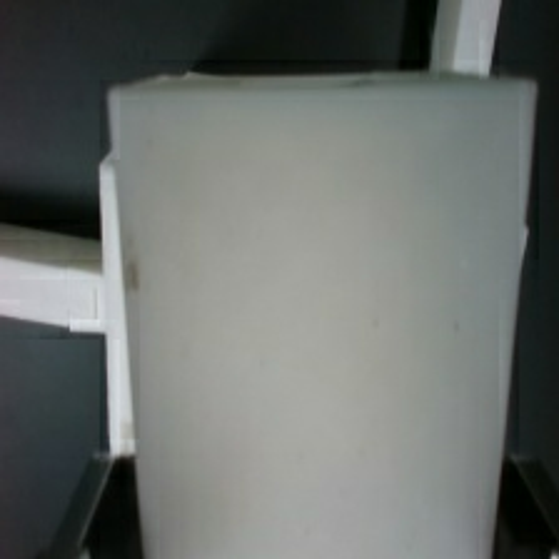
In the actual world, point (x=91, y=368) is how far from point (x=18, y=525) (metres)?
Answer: 0.094
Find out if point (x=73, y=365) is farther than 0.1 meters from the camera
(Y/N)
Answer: Y
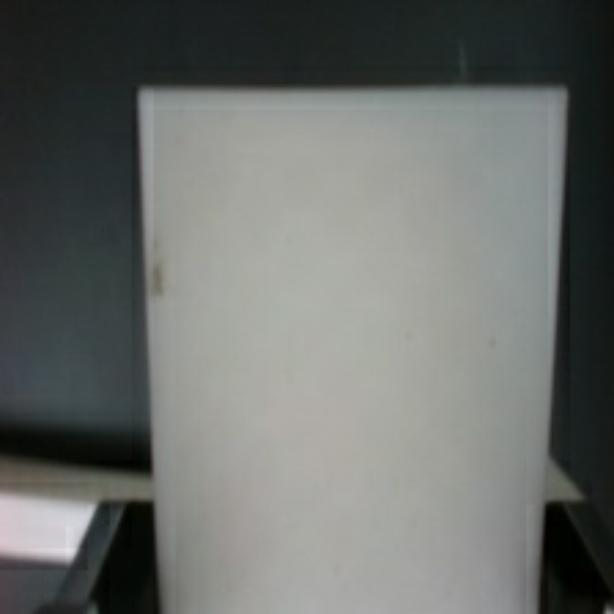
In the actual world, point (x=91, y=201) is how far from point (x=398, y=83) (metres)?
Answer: 0.187
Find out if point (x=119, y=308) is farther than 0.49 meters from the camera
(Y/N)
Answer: N
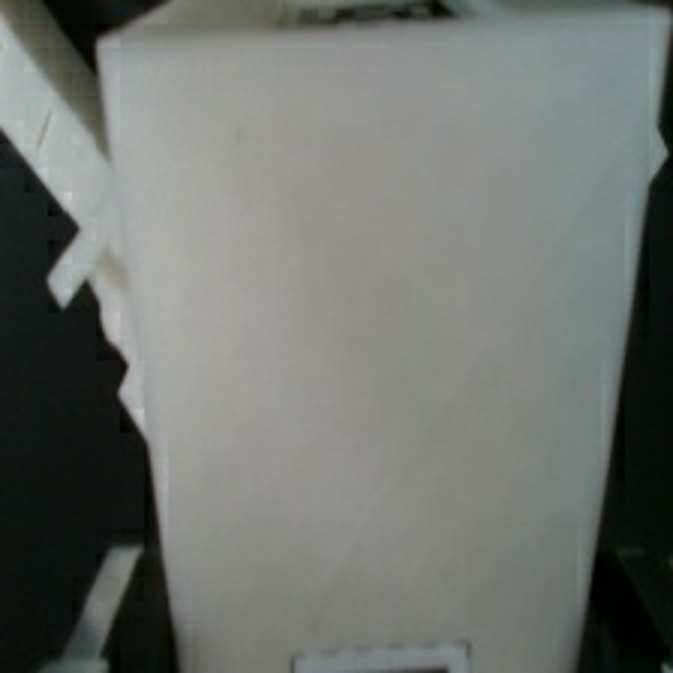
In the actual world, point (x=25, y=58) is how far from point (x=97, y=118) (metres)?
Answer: 0.025
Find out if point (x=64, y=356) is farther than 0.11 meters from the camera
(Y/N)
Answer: Y
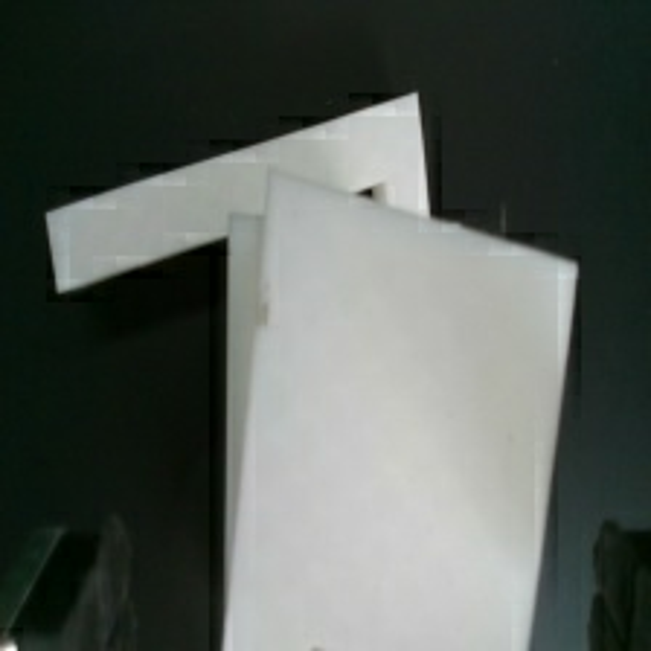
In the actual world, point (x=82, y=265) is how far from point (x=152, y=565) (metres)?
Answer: 0.097
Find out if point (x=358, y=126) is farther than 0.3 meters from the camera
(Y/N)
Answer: N
